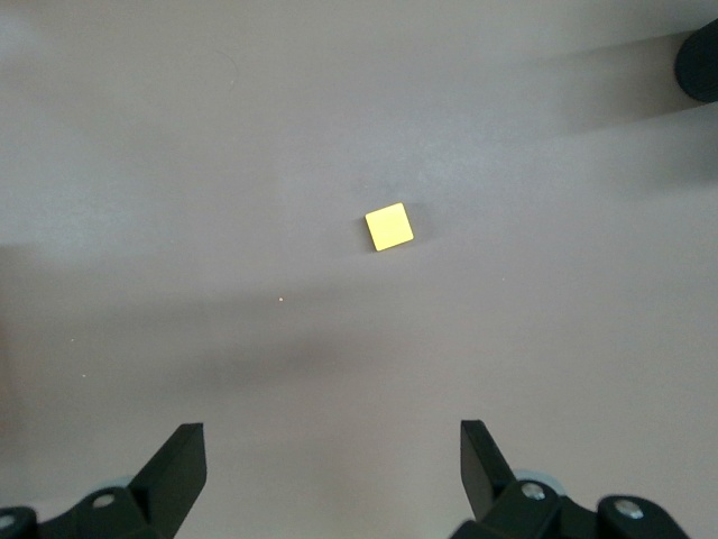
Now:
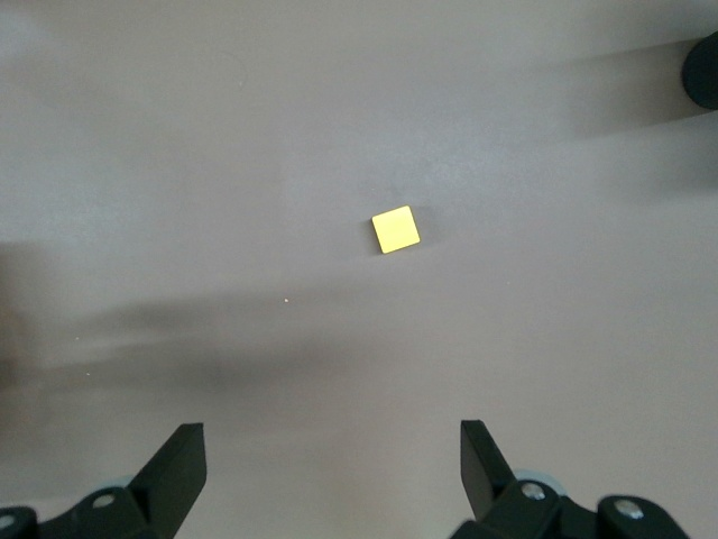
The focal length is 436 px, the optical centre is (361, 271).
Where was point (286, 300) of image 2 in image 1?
[281, 299]
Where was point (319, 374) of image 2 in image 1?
[315, 373]
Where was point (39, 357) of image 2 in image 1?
[35, 359]
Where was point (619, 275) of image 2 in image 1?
[615, 270]
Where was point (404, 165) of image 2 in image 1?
[397, 162]
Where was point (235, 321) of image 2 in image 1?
[230, 321]
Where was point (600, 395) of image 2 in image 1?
[597, 391]
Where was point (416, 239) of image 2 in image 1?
[410, 236]
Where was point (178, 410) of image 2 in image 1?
[177, 410]
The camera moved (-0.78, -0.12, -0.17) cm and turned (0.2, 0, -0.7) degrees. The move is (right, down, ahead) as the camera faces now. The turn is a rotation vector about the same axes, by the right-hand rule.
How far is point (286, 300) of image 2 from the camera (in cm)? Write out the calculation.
Match in image 1: (281, 299)
Lens distortion: small
With the camera's turn undone = (281, 299) rotated by (-0.2, 0, 0.7) degrees = (281, 300)
Shift in x = 281 − 286 = -5 px, too small to triangulate
Depth by eye ≈ 61.2 cm
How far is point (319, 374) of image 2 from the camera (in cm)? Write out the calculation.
Match in image 1: (315, 373)
Lens distortion: small
With the camera's turn undone = (315, 373) rotated by (-0.2, 0, 0.7) degrees = (314, 374)
Shift in x = 314 − 319 = -5 px, too small to triangulate
Depth by eye ≈ 62.4 cm
